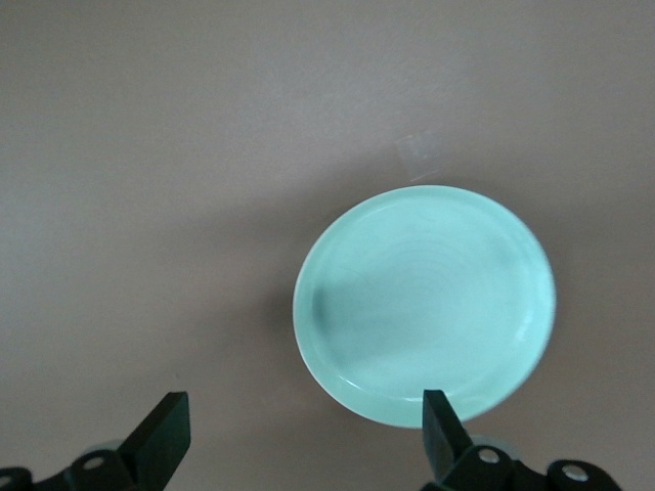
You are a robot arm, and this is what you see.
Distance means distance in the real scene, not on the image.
> Quick check: how far is the spot at pixel (551, 144) from the spot at pixel (309, 367)?
23.3 cm.
> Range to the spot at pixel (192, 233)?
28.9 cm.
> Distance, the spot at pixel (275, 181) to the spot at pixel (37, 315)?
21.6 cm.
> Along the viewing direction, how far away is the spot at pixel (551, 144)?
27.0 cm.
